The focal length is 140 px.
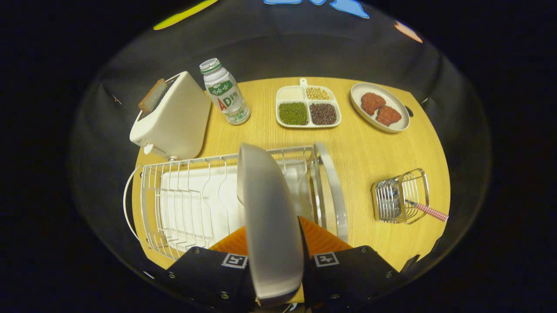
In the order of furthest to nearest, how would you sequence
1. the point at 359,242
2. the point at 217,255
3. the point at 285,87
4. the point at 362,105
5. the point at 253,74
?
the point at 253,74 → the point at 285,87 → the point at 362,105 → the point at 359,242 → the point at 217,255

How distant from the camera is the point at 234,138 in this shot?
1.052 feet

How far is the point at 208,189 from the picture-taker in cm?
27.8

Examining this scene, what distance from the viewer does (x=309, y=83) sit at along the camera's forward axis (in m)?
0.369

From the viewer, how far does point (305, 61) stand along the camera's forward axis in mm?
372

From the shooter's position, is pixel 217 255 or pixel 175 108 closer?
pixel 217 255

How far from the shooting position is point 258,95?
0.365 meters

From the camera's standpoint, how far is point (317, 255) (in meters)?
0.065

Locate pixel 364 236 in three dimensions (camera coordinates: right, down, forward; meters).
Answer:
(0.177, 0.184, 0.231)

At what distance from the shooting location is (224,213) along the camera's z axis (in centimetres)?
26.2

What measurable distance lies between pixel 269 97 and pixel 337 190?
33.9 centimetres

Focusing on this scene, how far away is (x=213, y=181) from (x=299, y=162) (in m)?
0.189

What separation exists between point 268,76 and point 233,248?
0.556 metres

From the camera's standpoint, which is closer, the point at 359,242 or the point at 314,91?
the point at 359,242

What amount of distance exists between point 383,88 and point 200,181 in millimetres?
609

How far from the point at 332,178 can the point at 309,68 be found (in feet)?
1.588

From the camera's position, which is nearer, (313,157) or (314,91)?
(313,157)

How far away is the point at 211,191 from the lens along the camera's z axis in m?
0.277

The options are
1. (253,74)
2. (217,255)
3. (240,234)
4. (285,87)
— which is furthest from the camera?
(253,74)

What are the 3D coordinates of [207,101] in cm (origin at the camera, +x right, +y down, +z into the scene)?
(-21.0, -19.5, 32.4)

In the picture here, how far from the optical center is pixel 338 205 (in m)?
0.133

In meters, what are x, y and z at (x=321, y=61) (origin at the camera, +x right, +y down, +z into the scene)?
(0.139, -0.409, 0.368)

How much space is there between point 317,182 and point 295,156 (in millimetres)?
95
